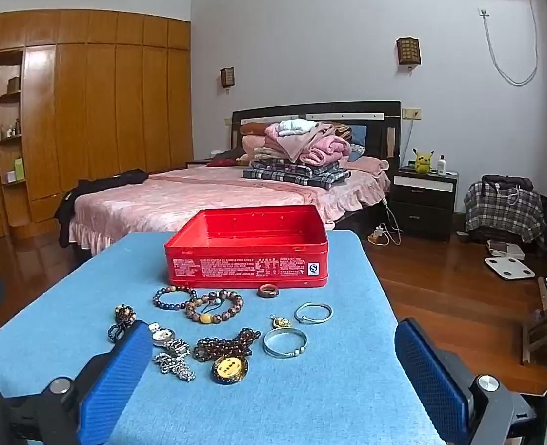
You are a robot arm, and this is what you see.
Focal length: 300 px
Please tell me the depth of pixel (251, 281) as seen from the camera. Roughly 0.43m
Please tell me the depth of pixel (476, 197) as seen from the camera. Roughly 1.80m
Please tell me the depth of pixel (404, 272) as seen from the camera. Roughly 1.55m
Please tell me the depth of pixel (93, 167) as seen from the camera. Roughly 2.93m
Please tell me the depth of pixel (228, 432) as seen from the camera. Roughly 0.20m
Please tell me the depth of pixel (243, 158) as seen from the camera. Roughly 2.75m
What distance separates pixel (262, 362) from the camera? Roughly 0.28m
